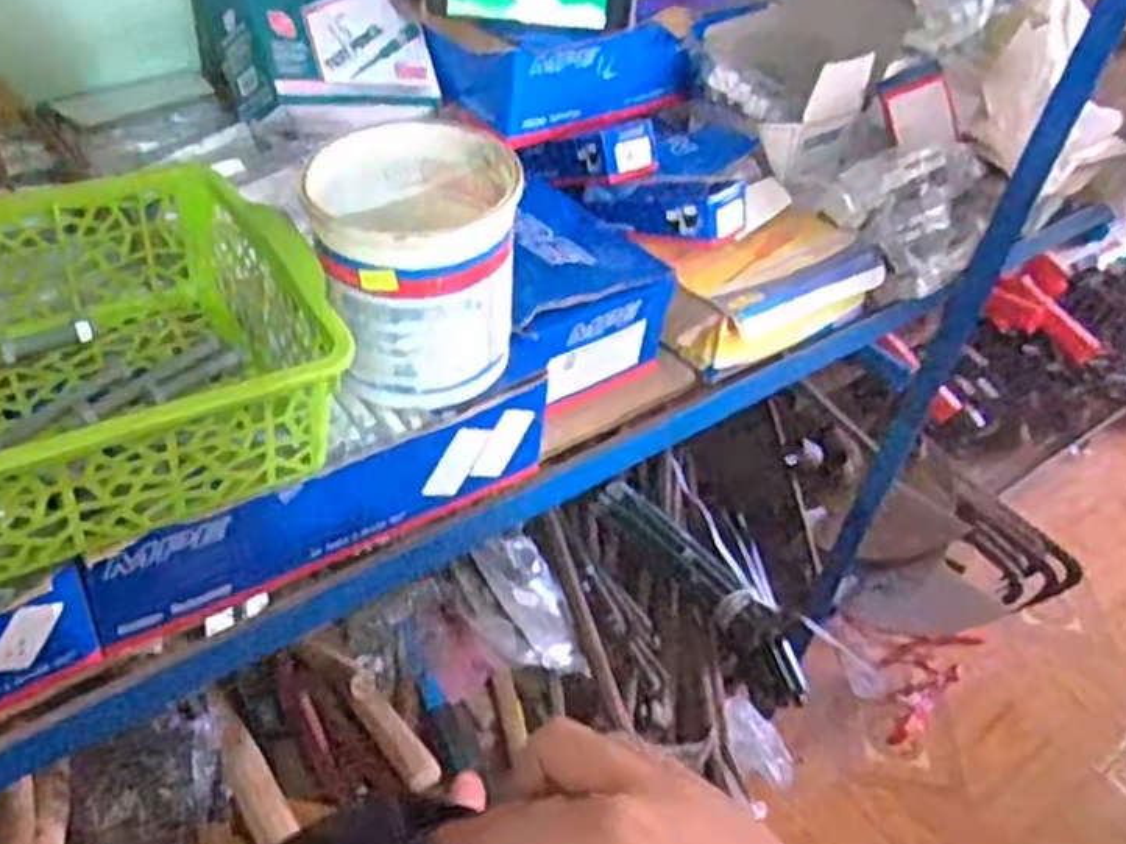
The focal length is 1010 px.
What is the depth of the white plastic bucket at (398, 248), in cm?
59.4
